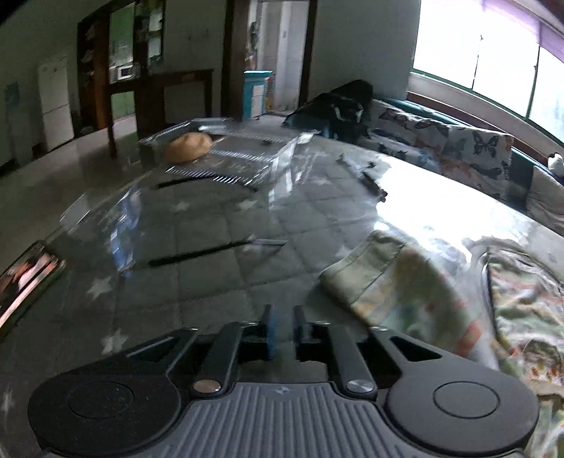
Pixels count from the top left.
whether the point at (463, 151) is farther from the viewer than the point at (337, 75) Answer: no
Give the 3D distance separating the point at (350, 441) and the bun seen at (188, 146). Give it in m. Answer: Around 0.419m, point to point.
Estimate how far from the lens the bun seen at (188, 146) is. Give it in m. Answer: About 0.371m.
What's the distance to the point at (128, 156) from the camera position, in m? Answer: That's 2.221m.
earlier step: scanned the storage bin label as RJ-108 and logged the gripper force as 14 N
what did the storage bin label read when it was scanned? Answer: the bin label read RJ-108.
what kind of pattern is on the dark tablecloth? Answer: it has light-coloured stars scattered over it.
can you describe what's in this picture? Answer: a gripper is over a dark table holding a crumpled floral cloth, a wire rack with a round brown item, a clear glass and a phone-like device, with a room and bright windows behind.
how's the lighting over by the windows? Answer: very bright and washed out
